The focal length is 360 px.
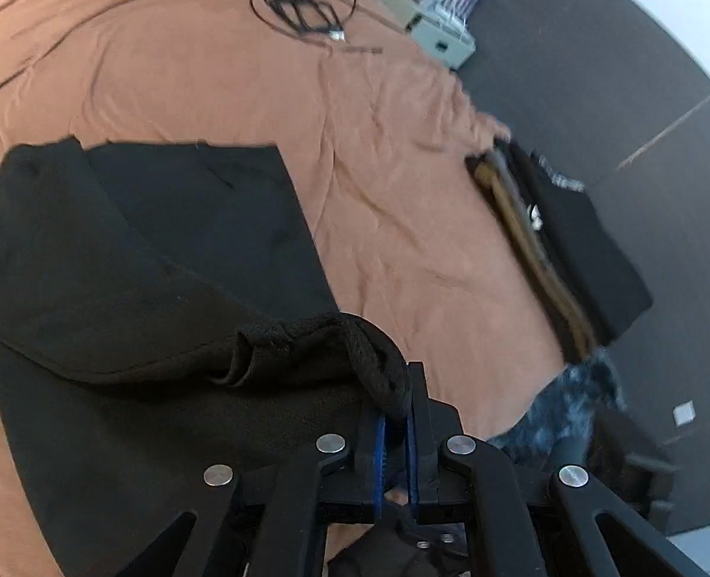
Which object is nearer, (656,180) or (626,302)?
(626,302)

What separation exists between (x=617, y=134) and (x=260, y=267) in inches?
56.05

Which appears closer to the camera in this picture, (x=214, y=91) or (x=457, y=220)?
(x=214, y=91)

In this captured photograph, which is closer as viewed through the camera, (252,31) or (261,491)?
(261,491)

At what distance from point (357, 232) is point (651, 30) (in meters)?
1.51

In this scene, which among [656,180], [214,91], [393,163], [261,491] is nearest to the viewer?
[261,491]

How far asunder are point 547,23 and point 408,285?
1.55 meters

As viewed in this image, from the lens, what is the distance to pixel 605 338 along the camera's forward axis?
0.38m

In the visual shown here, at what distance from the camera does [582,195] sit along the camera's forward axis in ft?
1.81

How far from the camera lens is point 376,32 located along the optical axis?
60.0cm

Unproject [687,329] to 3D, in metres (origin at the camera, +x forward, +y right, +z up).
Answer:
(0.933, 1.245, -0.169)

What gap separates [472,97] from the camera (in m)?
1.46

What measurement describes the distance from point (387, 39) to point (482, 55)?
1071 millimetres

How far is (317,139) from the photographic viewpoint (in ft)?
1.19

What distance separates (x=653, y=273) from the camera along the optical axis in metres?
1.02

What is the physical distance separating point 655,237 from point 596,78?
2.207ft

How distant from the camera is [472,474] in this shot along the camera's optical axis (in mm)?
67

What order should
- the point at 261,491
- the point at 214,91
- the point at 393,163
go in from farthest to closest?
the point at 393,163 > the point at 214,91 > the point at 261,491

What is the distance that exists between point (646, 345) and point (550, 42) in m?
1.33

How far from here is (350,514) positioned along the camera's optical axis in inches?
2.65

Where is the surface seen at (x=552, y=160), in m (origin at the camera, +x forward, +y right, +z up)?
(1.258, 0.799, 0.527)

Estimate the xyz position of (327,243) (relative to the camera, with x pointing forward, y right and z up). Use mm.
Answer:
(303, -23, 38)

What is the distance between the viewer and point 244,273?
0.24 m
